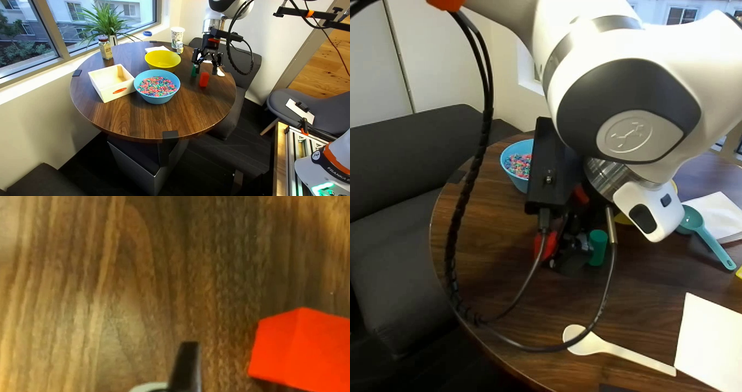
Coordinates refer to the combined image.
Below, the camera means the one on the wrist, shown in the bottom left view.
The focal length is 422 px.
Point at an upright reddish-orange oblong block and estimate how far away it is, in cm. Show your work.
Position in the image: (310, 354)
Edges: (301, 389), (320, 311)
Size in the image = √((320 − 301)² + (389 − 311)²) = 80 px
True size ≈ 3.0 cm
Distance = focal length × true size ÷ size in the image = 422 × 3.0 ÷ 80 = 15.8 cm
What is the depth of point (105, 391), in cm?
19.6
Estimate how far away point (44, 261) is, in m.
0.20
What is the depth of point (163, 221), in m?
0.21
